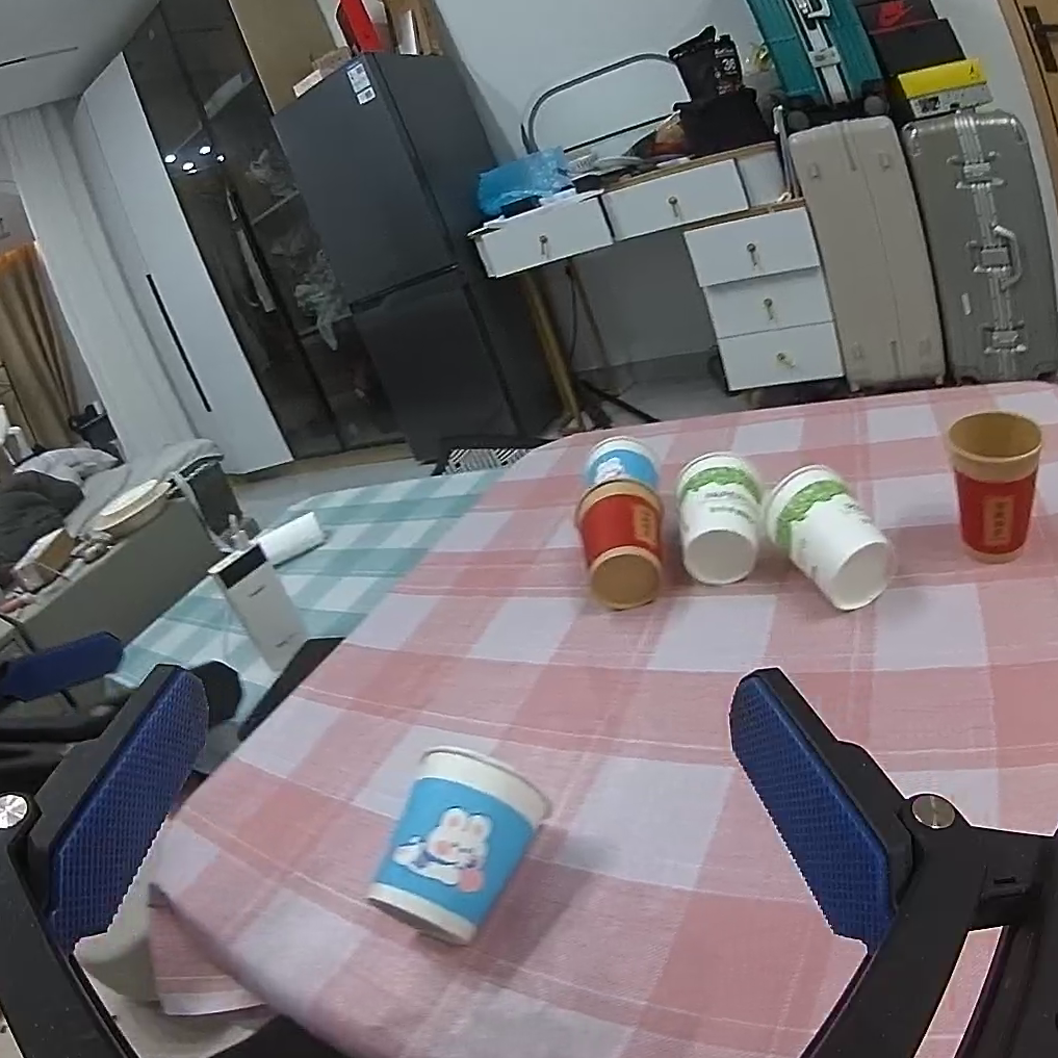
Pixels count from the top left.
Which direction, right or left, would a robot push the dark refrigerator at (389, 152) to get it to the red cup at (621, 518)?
right
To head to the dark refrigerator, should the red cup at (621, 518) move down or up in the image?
up
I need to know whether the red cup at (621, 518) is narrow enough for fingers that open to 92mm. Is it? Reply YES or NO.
YES
